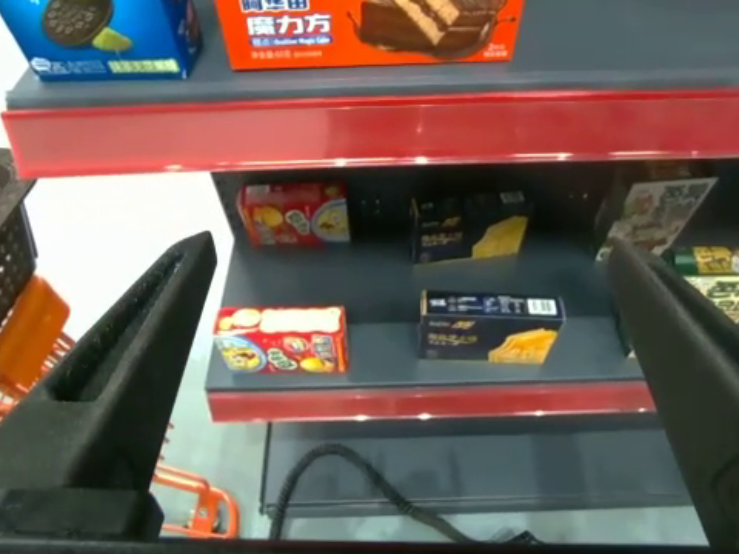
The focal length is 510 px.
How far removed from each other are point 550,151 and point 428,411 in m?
0.444

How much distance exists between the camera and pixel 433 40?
0.971 ft

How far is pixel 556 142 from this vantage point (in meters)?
0.301

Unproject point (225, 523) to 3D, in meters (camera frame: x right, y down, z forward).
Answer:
(-0.254, 0.439, 0.908)

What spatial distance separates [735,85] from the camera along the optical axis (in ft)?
0.960

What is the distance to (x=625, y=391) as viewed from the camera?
65.8cm

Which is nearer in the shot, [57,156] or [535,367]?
[57,156]

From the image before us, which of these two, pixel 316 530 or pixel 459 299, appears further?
pixel 316 530

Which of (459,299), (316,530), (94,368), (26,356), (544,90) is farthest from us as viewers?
(316,530)

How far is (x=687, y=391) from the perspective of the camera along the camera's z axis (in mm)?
98

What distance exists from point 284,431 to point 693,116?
88.5cm

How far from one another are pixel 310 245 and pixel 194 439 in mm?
538

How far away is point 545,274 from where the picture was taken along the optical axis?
2.410 ft

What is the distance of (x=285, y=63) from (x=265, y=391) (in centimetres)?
43.5

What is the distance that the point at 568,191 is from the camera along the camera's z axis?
73.2cm

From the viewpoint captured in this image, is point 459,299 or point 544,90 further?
point 459,299

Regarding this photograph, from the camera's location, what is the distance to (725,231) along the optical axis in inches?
31.34

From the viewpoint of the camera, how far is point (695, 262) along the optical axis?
55.0 cm

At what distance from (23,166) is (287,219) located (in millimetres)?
425

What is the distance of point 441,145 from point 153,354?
24.0cm

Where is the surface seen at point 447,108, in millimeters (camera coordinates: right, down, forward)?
(45, -95, 290)

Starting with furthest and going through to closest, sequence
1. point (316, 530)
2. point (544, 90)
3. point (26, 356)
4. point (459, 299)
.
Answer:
point (316, 530)
point (459, 299)
point (26, 356)
point (544, 90)

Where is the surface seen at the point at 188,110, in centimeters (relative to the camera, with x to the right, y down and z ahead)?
(-10.2, -9.5, 29.2)
